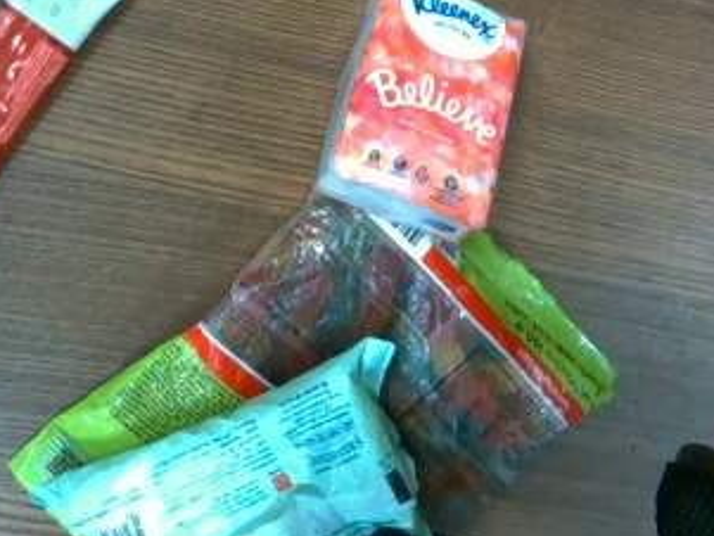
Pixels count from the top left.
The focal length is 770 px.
What distance separates the spot at pixel 639,435 from the camera in m? Return JSON. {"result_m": 0.318}
The spot at pixel 221,425 from the spot at pixel 447,198, distance in m? Return JSON. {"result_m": 0.100}
I'd like the distance from the camera to the spot at pixel 354,352. I need it in m. Return JSON. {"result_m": 0.244}
